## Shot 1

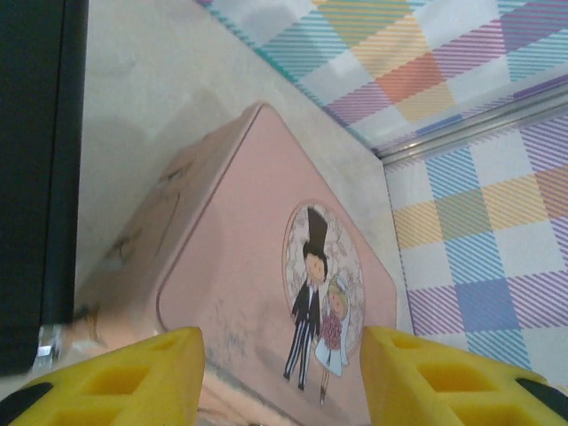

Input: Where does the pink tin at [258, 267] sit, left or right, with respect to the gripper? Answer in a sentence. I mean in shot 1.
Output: To bring the tool in line with the pink tin at [258, 267], nudge it left.
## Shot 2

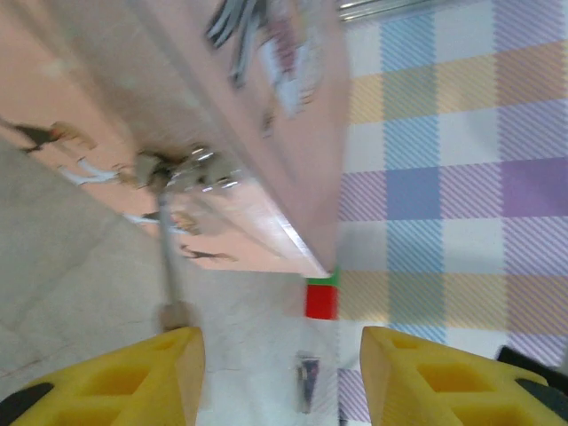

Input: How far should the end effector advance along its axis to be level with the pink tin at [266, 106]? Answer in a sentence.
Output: Depth-wise, along the approach, the pink tin at [266, 106] lies in front of the fingers by 6.1 cm.
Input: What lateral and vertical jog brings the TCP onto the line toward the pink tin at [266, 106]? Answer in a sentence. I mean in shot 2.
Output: The horizontal and vertical correction to target the pink tin at [266, 106] is 0.5 cm to the left and 5.2 cm up.
